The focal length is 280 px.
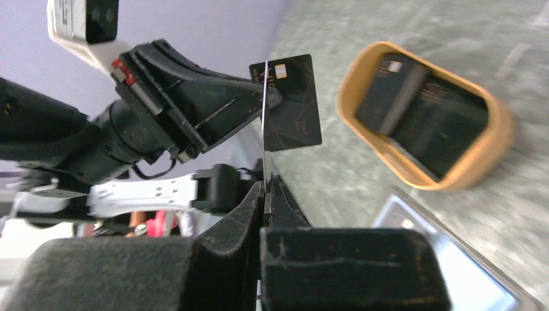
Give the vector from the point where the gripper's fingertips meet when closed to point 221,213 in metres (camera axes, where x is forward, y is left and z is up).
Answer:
(0.329, 0.094, -0.082)

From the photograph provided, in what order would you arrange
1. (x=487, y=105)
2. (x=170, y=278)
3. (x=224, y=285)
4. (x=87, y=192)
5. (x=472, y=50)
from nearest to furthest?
1. (x=170, y=278)
2. (x=224, y=285)
3. (x=487, y=105)
4. (x=472, y=50)
5. (x=87, y=192)

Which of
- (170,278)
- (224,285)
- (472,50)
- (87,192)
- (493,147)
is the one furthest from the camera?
(87,192)

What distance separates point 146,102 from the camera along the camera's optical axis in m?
0.220

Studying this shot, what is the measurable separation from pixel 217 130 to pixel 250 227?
17.4 centimetres

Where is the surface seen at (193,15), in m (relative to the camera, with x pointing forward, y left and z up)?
(0.599, 0.184, 0.297)

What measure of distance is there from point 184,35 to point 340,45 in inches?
14.05

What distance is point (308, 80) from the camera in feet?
0.800

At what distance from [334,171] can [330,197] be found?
39mm

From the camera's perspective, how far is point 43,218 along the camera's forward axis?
453 millimetres

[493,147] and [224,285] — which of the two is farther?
[493,147]

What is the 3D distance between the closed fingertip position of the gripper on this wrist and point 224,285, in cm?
9.9

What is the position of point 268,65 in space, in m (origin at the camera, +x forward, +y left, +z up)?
(0.241, 0.009, 0.076)

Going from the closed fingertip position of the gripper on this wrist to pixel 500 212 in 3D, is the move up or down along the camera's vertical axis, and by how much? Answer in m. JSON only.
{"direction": "down", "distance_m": 0.030}

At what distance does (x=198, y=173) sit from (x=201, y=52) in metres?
0.315

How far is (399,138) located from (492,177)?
99mm

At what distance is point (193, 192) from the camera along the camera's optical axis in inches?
18.66

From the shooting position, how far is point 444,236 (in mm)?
263

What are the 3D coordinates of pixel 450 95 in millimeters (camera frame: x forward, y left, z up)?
(275, -169, 58)

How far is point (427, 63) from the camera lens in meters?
0.267

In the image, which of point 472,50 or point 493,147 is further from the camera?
point 472,50

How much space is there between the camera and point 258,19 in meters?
0.651

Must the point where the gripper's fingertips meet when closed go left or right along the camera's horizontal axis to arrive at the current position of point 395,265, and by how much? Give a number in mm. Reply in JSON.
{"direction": "right", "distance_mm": 19}

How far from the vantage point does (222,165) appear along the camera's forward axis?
0.494 metres

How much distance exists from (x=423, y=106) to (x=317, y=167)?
19.7 centimetres

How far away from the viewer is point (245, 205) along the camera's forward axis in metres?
0.107

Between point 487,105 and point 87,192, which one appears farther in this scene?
point 87,192
